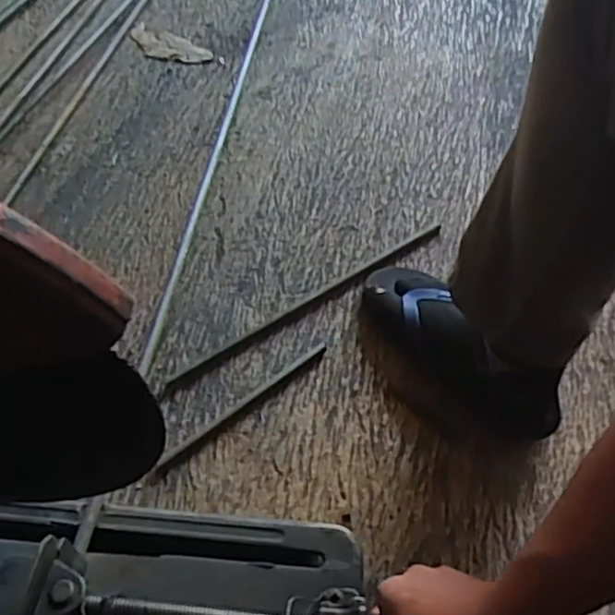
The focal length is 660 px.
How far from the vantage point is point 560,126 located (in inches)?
17.23

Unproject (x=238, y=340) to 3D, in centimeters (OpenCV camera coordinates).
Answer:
(-7.8, 3.7, 74.6)

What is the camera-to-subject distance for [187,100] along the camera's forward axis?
3.278ft

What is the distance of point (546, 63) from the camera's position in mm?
437

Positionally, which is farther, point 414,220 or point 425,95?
point 425,95

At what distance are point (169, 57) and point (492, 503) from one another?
82.8 centimetres

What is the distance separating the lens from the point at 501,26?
113.7 cm

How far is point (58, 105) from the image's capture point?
0.988m

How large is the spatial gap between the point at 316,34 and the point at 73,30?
0.405m

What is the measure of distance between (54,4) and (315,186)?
2.088 ft

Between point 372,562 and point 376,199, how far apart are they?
1.548ft

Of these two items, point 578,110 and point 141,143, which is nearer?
point 578,110

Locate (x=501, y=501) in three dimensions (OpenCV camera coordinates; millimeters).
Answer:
(193, 193, 655)

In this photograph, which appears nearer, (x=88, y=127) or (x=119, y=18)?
(x=88, y=127)

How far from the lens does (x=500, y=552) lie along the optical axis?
623 millimetres

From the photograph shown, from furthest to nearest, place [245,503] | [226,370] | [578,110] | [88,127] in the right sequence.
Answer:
[88,127]
[226,370]
[245,503]
[578,110]

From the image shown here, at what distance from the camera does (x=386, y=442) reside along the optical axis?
2.245 feet

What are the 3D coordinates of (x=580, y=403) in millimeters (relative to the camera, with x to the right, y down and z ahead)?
(300, 106, 723)

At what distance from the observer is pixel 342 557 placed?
1.808 ft

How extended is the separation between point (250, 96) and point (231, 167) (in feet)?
0.526

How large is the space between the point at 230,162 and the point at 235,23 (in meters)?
0.354

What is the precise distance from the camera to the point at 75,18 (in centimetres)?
111.8

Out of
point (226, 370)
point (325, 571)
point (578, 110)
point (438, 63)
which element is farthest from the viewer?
point (438, 63)
